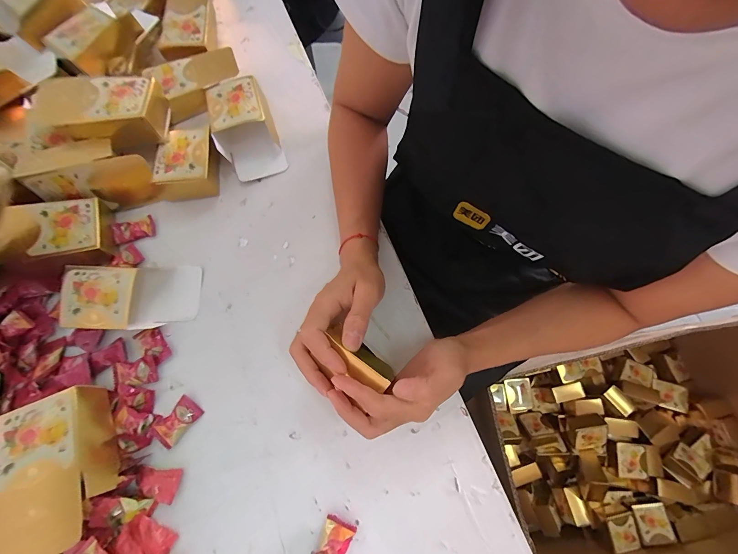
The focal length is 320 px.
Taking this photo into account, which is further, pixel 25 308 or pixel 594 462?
pixel 594 462

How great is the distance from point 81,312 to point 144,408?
128 millimetres

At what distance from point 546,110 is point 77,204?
50.9 cm

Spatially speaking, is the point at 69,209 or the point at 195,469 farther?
the point at 69,209

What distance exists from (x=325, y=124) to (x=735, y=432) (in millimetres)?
1240

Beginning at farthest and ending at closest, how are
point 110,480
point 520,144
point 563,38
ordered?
point 110,480, point 520,144, point 563,38

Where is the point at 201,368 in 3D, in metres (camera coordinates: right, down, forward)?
(-0.196, 0.107, 0.372)

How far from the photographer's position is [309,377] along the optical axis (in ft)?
0.910

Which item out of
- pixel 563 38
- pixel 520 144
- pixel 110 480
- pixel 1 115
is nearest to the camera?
pixel 563 38

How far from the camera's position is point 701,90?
0.496 feet

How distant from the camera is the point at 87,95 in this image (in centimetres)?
39.2

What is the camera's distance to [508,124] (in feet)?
0.726

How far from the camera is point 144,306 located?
1.302 feet

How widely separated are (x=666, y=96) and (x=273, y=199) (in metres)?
0.389

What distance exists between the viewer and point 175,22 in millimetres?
478

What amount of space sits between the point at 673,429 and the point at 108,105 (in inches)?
55.09

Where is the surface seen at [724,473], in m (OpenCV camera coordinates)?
(0.904, 0.500, 0.809)

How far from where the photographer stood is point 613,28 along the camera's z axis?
0.154 meters

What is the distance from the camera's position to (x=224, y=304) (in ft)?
1.279

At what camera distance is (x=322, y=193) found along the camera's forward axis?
0.422m

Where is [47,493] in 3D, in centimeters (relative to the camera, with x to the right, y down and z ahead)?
(-27.9, 18.8, 27.6)

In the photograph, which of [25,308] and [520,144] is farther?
[25,308]

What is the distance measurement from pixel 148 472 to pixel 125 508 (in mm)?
32
